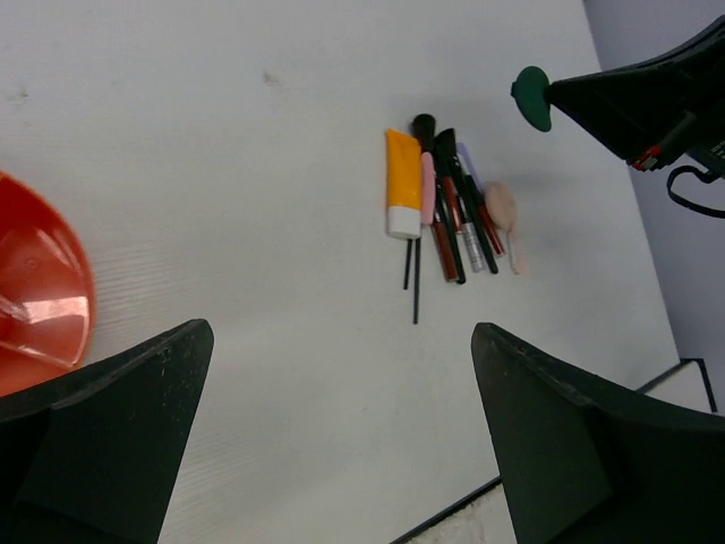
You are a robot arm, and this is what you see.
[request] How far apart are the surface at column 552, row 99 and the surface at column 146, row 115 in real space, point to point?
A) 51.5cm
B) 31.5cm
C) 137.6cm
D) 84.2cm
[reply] B)
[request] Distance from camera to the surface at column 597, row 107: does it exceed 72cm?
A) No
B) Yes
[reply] A)
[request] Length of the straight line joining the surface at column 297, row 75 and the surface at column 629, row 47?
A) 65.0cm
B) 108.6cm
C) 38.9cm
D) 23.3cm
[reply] A)
